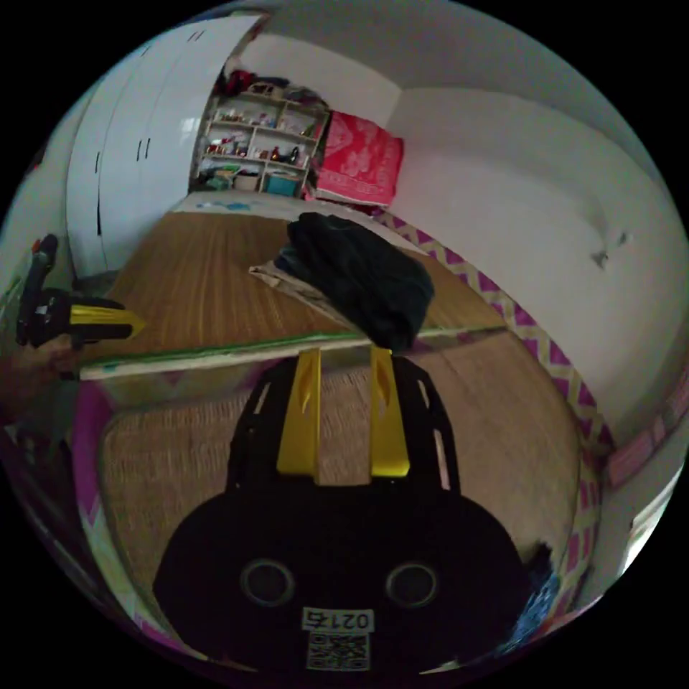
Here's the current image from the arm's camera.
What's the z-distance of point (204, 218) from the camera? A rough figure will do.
Approximately 75 cm.
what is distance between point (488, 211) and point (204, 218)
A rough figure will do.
Approximately 212 cm.
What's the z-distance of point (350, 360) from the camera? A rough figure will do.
Approximately 44 cm.
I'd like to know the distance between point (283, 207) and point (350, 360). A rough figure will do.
Approximately 151 cm.
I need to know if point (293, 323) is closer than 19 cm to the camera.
Nope.
